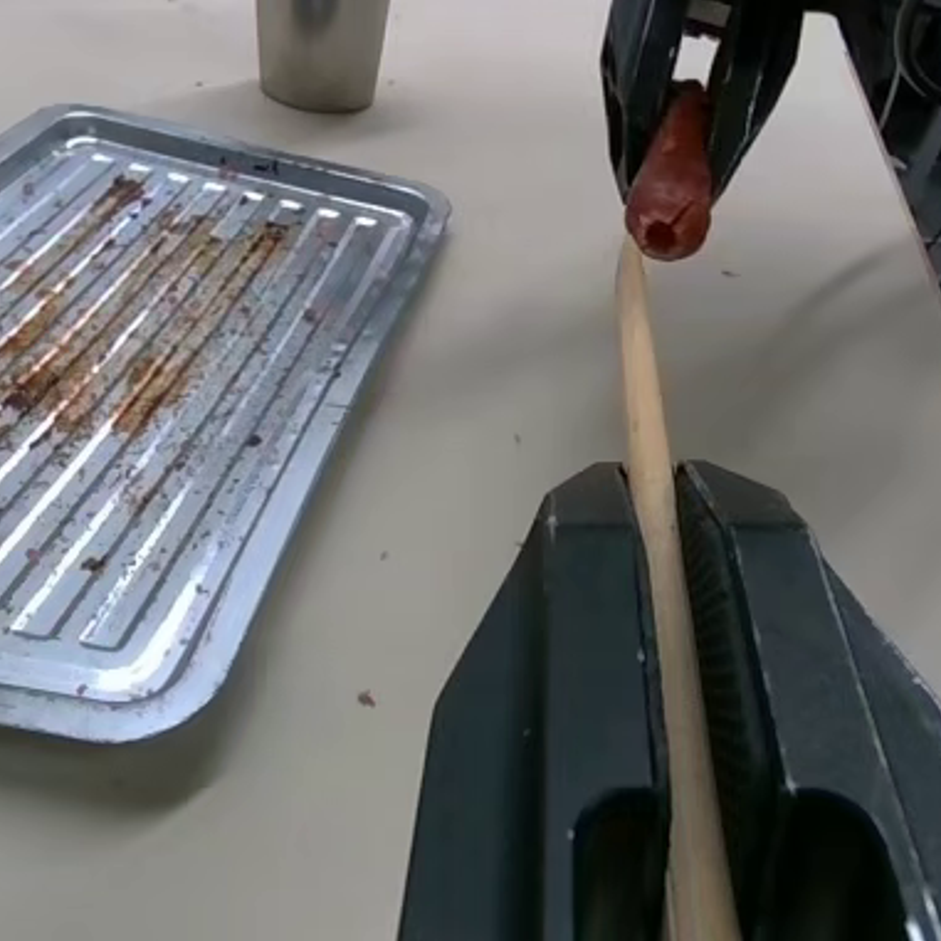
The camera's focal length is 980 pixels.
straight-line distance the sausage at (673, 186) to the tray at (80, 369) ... 159 mm.
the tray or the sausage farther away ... The tray.
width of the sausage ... 13 mm.
